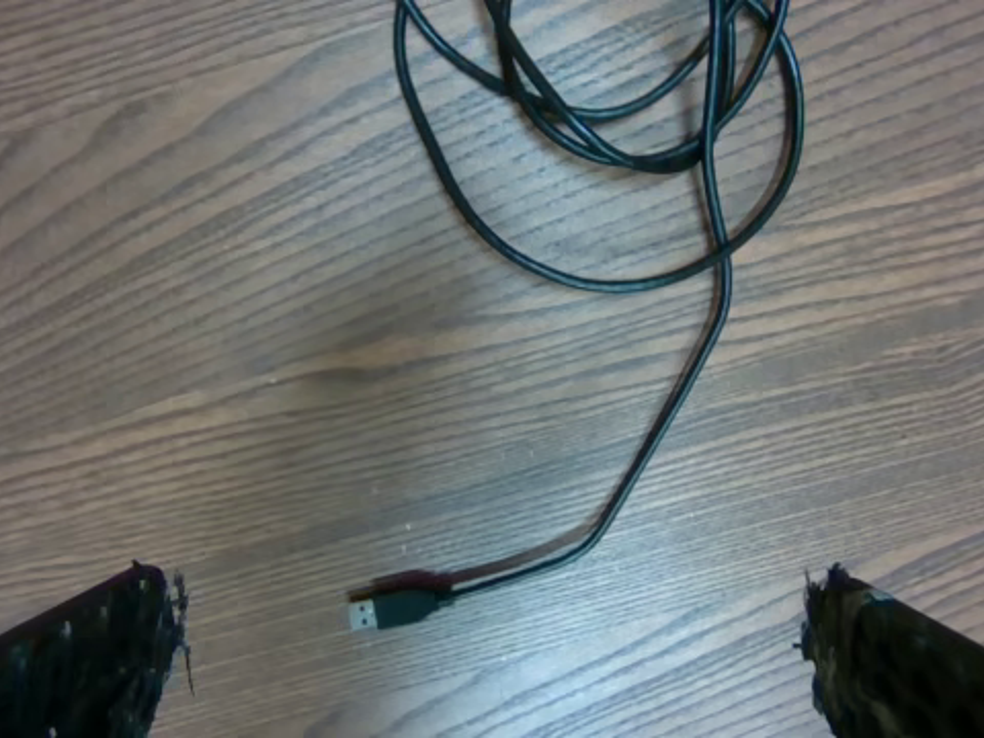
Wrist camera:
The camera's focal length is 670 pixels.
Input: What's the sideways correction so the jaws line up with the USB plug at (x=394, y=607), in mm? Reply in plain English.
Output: The lateral move that lines the hand up with the USB plug at (x=394, y=607) is 48 mm to the left.
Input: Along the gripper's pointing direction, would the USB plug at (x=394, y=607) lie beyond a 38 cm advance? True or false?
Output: false
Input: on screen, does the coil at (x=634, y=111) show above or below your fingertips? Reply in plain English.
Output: The coil at (x=634, y=111) appears above the fingertips in the picture.
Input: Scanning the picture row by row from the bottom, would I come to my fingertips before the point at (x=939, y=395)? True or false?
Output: True.
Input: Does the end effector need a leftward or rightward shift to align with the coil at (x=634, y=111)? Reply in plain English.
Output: To reach the coil at (x=634, y=111), the hand has to go right.
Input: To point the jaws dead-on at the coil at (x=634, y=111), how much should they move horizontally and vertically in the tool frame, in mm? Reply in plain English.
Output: The sideways and vertical offset from the gripper's axis to the coil at (x=634, y=111) is 54 mm to the right and 48 mm up.
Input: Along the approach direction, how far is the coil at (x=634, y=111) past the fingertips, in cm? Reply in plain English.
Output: The approach-axis offset between the TCP and the coil at (x=634, y=111) is 21.9 cm.
